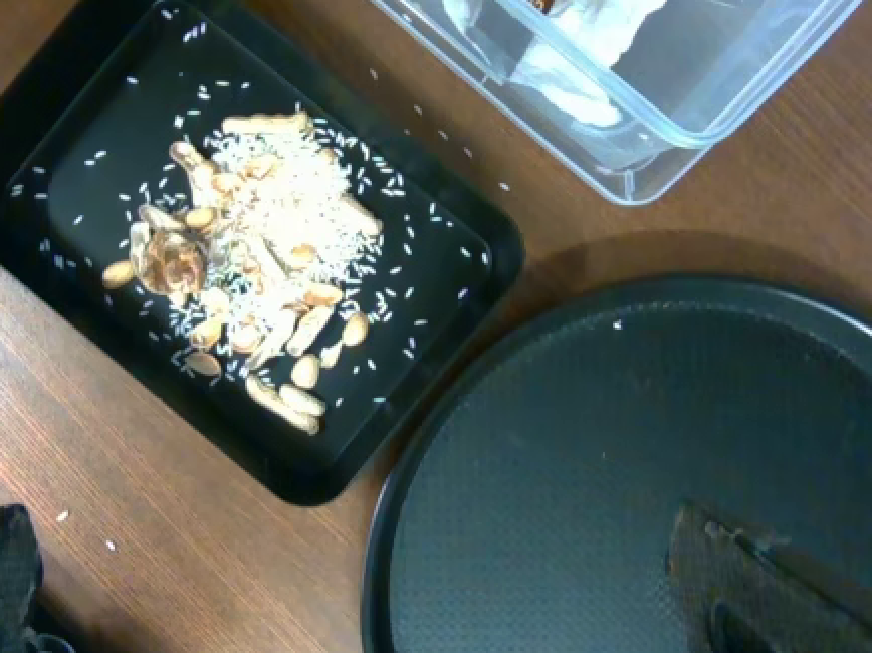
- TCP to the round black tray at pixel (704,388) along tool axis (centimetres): 24.2
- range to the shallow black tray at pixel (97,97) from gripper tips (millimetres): 359
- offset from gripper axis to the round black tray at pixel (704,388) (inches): 7.7 to the right, then 5.2 down
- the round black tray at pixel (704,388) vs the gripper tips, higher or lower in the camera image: higher
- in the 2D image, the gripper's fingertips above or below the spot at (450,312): below
